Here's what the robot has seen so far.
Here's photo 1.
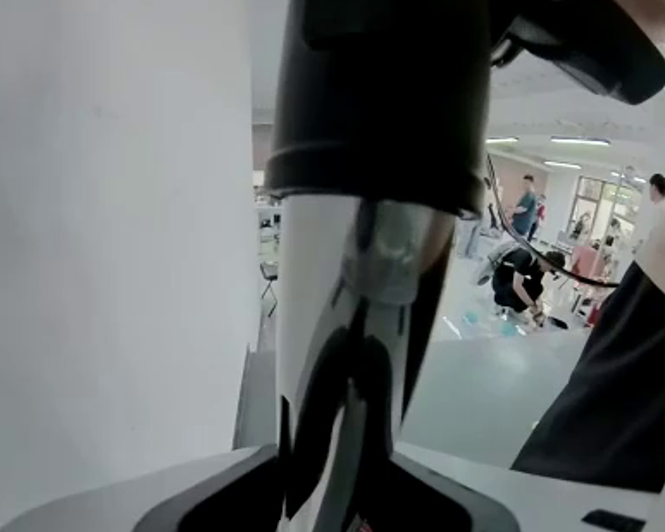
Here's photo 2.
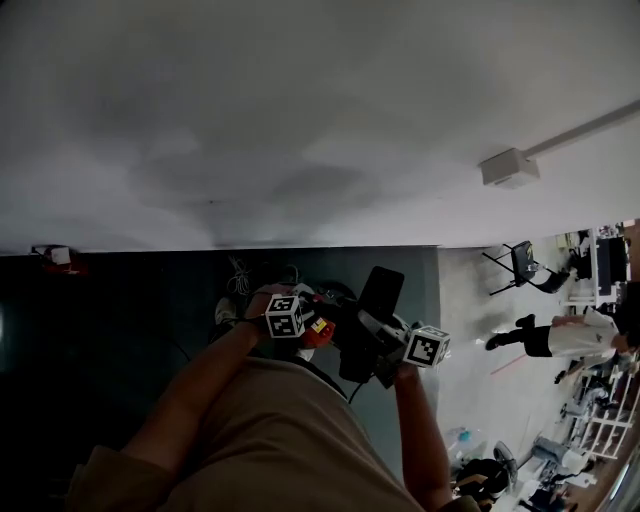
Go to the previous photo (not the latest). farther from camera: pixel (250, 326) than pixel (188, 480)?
Yep
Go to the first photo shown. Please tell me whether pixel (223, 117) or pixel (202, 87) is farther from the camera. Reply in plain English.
Pixel (223, 117) is deeper.
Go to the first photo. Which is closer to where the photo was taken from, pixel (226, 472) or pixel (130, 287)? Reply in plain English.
Pixel (226, 472) is nearer.
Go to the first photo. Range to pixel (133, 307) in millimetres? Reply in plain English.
About 340 mm from the camera.
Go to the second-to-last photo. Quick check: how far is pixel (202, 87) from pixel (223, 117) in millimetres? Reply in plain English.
That's roughly 314 mm.
